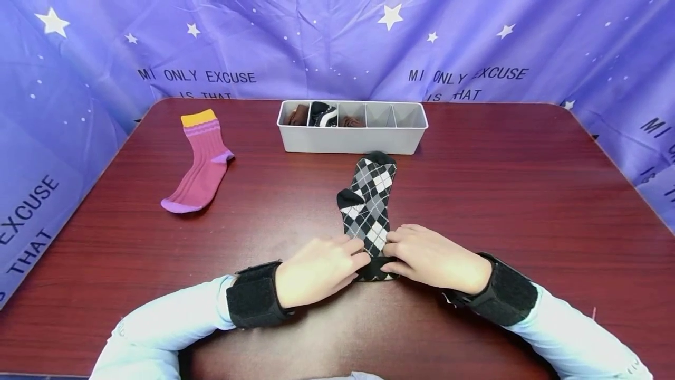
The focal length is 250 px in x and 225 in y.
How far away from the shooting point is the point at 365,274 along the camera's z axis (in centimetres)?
34.8

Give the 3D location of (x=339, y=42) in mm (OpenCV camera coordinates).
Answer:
(19, -319, 482)

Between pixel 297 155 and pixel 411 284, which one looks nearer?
pixel 411 284

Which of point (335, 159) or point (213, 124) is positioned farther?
point (213, 124)

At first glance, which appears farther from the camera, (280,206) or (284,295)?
(280,206)

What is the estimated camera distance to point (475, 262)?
0.268 meters

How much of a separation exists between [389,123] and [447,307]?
0.381 m

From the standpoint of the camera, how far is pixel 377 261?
350mm

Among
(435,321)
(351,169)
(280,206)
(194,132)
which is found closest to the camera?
(435,321)

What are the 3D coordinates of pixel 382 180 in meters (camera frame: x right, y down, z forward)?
(0.098, -0.019, 0.463)

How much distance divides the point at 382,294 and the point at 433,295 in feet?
0.232

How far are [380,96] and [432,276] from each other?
48.9cm

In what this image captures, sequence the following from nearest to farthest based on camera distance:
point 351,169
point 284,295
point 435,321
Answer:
point 284,295 < point 435,321 < point 351,169

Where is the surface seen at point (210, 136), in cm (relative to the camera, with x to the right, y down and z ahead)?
(-25.6, -12.6, 53.2)

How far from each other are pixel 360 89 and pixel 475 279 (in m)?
0.499

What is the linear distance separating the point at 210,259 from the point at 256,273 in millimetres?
158

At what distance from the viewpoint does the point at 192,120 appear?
1.827ft

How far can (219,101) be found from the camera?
0.629 metres

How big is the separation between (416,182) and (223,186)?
0.364 m

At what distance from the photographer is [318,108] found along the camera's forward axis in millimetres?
499

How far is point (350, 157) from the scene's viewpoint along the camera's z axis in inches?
19.70

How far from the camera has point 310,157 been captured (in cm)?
50.6

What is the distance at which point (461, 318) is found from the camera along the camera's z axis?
0.334m
